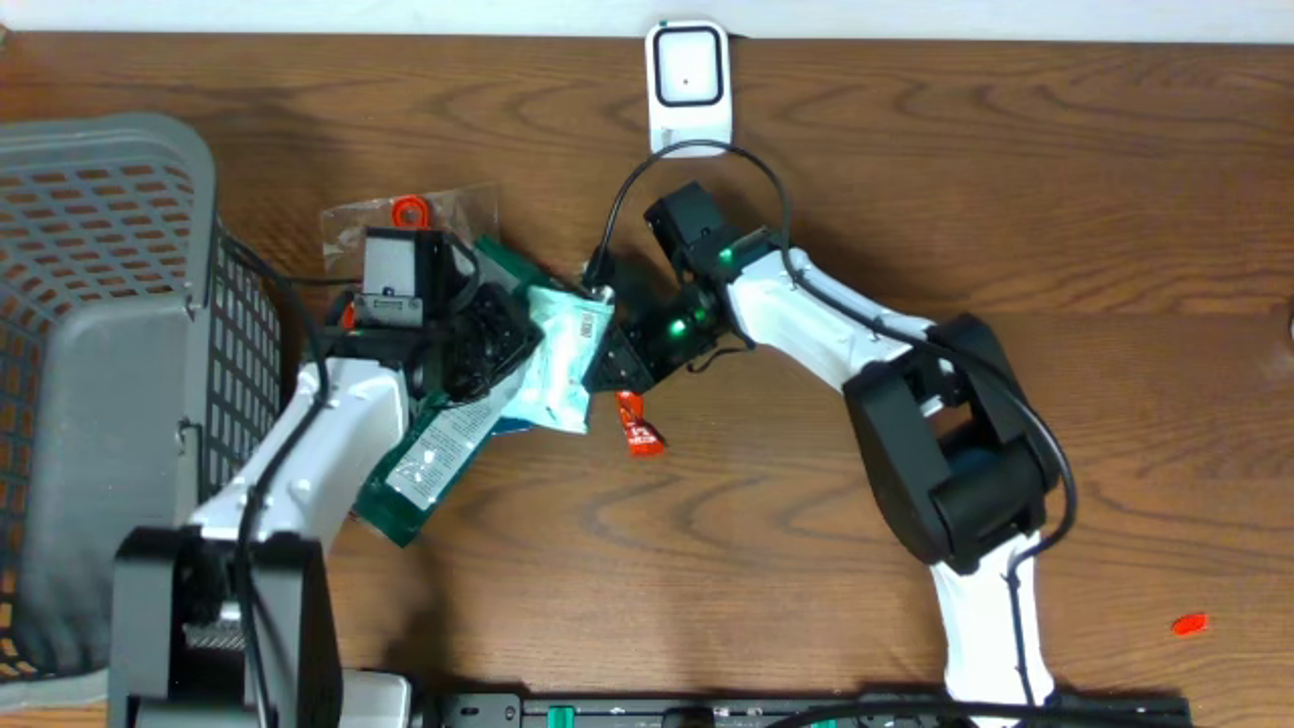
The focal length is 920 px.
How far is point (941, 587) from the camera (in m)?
0.615
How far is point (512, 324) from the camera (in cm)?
77.1
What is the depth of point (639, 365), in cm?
81.0
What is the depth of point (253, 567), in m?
0.432
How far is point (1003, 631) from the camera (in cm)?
60.4
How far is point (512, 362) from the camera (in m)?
0.802
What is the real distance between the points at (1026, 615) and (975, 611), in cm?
4.7
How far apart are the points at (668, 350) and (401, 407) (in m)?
0.282
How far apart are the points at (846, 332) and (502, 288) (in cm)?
32.2
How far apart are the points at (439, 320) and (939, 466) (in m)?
0.407
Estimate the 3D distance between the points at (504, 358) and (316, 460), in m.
0.282
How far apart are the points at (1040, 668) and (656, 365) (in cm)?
38.5
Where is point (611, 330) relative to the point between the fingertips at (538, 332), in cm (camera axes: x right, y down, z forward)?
7.2, 0.0, -6.6
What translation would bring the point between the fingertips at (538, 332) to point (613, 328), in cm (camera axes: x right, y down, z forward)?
7.4, -0.1, -6.8
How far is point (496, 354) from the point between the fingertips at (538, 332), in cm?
10.3
